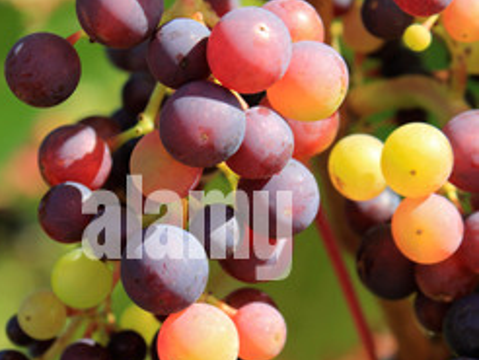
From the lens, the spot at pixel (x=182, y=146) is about 0.267 meters away.
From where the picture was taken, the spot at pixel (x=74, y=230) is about 0.288 meters away.
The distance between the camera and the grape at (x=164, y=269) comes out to 0.266 meters.
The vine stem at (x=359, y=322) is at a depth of 0.340 meters.
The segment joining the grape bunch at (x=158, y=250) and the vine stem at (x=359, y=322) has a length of 0.087 meters.
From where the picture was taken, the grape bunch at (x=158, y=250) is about 0.267 meters away.
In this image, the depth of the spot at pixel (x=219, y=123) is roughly 0.265 meters.
